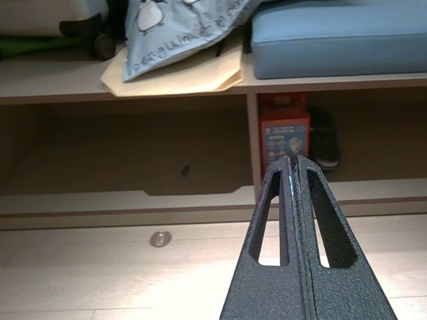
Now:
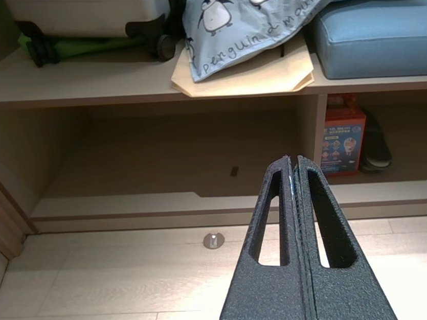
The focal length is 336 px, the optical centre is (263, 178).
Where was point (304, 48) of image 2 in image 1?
[239, 48]
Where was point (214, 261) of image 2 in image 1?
[157, 260]
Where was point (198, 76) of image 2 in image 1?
[128, 75]
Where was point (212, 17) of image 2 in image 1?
[146, 17]
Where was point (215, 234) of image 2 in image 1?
[163, 233]
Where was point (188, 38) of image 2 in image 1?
[125, 38]
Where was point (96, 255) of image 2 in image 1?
[43, 253]
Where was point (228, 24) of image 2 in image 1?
[160, 24]
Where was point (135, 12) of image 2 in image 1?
[65, 11]
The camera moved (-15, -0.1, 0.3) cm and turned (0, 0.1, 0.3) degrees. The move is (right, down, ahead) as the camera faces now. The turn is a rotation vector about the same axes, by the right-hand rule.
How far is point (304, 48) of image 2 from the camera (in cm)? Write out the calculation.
Same point in image 1: (239, 48)
Lens distortion: small
Corrected for the turn = (239, 48) rotated by (0, -0.1, -0.3) degrees = (238, 48)
Disparity in x = 238 − 304 = -66 px
Pixels from centre = 238 − 263 = -25 px
Depth = (focal length × move right − pixels from centre × move ahead) ÷ disparity = (336 × (-15) − (-25) × 0.3) ÷ (-66) = (-5040 − (-7.5)) ÷ (-66) = -5032.5 ÷ (-66) = 76.2 cm
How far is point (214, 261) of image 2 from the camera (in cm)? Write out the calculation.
Same point in image 1: (157, 260)
Lens distortion: small
Corrected for the turn = (157, 260) rotated by (0, -0.1, -0.3) degrees = (157, 261)
Disparity in x = 157 − 214 = -57 px
Pixels from centre = 157 − 263 = -106 px
Depth = (focal length × move right − pixels from centre × move ahead) ÷ disparity = (336 × (-15) − (-106) × 0.3) ÷ (-57) = (-5040 − (-31.8)) ÷ (-57) = -5008.2 ÷ (-57) = 87.9 cm
